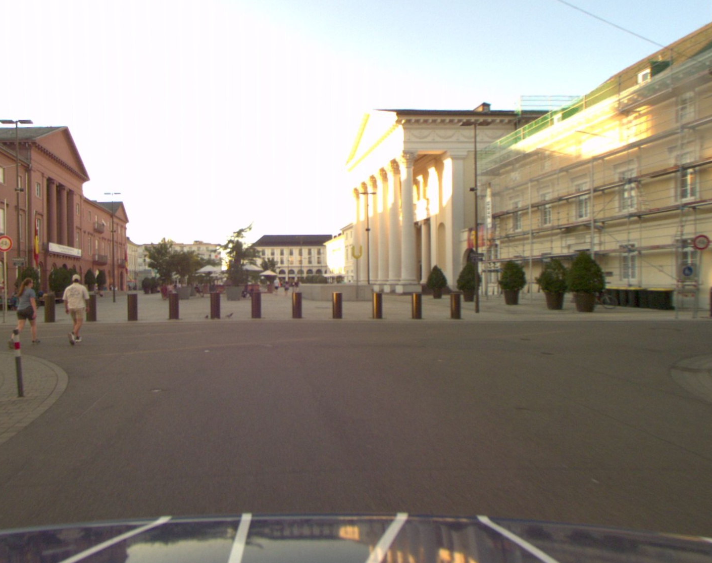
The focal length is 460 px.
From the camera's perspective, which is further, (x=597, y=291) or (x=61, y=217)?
(x=61, y=217)

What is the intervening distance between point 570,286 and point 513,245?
17239mm

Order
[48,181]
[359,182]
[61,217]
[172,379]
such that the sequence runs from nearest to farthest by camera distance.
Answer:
[172,379] < [48,181] < [61,217] < [359,182]

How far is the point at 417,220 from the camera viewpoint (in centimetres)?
6228

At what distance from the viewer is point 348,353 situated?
1074 cm

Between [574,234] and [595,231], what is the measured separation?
24.6 ft

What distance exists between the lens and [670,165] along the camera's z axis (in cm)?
2994

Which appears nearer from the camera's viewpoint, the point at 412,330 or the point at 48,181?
the point at 412,330

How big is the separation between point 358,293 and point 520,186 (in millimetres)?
15365

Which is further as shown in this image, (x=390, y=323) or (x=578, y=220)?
(x=578, y=220)

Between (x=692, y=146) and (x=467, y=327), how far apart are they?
19422 millimetres

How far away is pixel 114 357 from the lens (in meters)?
9.26

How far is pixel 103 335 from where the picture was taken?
40.4ft

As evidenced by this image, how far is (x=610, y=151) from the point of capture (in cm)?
3378

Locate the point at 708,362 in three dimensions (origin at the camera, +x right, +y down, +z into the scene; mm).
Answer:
(7029, 1704, 11693)

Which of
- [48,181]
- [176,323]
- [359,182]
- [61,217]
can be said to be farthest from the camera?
[359,182]

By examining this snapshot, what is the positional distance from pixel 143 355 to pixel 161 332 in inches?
141

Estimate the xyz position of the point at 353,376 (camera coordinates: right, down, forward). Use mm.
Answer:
(-158, 1673, 8270)

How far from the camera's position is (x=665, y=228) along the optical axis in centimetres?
3022

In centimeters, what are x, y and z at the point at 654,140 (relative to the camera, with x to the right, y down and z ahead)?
(1541, -763, 2973)

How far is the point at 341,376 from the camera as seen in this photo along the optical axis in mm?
8219

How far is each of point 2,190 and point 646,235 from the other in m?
49.7

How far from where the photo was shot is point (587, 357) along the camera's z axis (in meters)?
11.7
